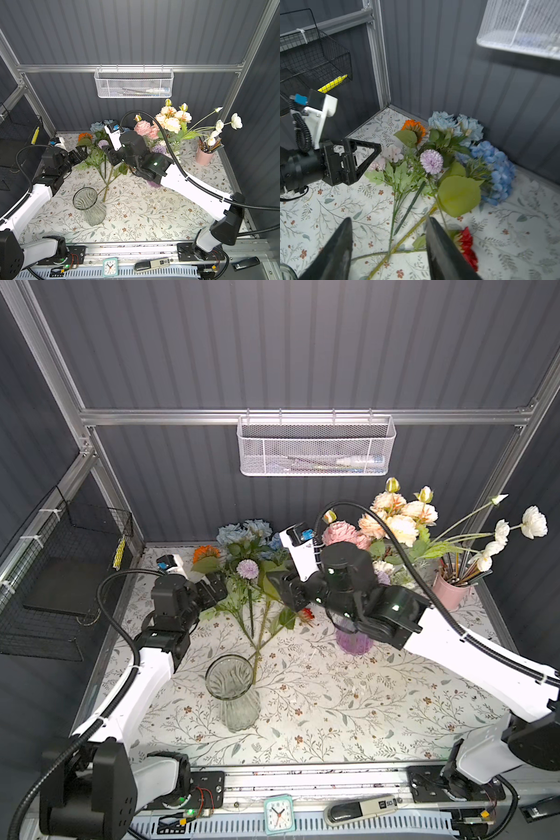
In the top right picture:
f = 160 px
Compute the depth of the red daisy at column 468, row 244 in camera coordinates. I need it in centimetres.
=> 36.5 cm
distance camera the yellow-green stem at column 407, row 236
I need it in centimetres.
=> 41.0 cm
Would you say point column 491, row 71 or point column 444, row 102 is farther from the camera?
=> point column 444, row 102
